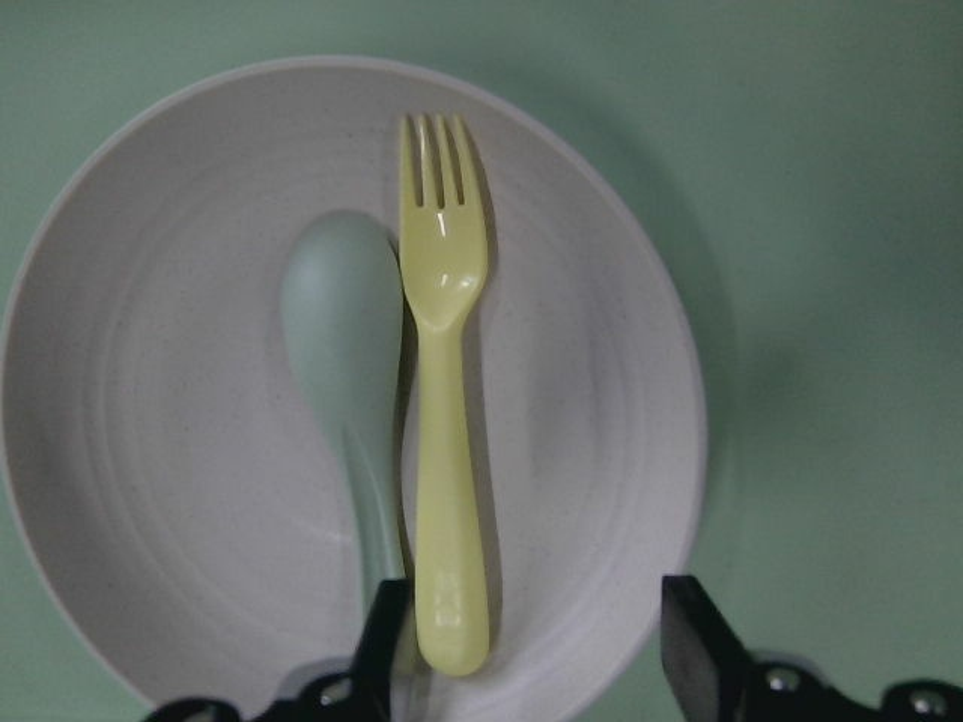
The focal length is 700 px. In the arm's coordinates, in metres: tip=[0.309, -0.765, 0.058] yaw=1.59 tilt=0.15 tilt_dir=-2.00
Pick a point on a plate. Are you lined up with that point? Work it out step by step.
Plate: pixel (182, 500)
Where the gripper would land: (548, 552)
Gap right in the image ≈ -0.115 m
Gap up in the image ≈ 0.014 m
Image right, in the arm's axes = (cos(yaw), sin(yaw)) = (cos(1.59), sin(1.59)) = (-0.019, 1.000)
Image up, in the arm's axes = (-sin(yaw), cos(yaw)) = (-1.000, -0.019)
Move = gap right × image right + gap up × image up = -0.115 × (-0.019, 1.000) + 0.014 × (-1.000, -0.019) = (-0.012, -0.115) m
Goal = tip + move = (0.309, -0.765) + (-0.012, -0.115) = (0.297, -0.880) m
Length of the move = √((-0.012)² + (-0.115)²) = 0.116 m
Lined up (within 0.02 m)? 0.116 ≥ 0.02, so no
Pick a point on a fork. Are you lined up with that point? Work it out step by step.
Fork: pixel (443, 233)
Where the gripper would land: (548, 552)
Gap right in the image ≈ -0.026 m
Gap up in the image ≈ 0.093 m
Image right, in the arm's axes = (cos(yaw), sin(yaw)) = (cos(1.59), sin(1.59)) = (-0.019, 1.000)
Image up, in the arm's axes = (-sin(yaw), cos(yaw)) = (-1.000, -0.019)
Move = gap right × image right + gap up × image up = -0.026 × (-0.019, 1.000) + 0.093 × (-1.000, -0.019) = (-0.093, -0.028) m
Goal = tip + move = (0.309, -0.765) + (-0.093, -0.028) = (0.216, -0.793) m
Length of the move = √((-0.093)² + (-0.028)²) = 0.097 m
Lined up (within 0.02 m)? 0.097 ≥ 0.02, so no
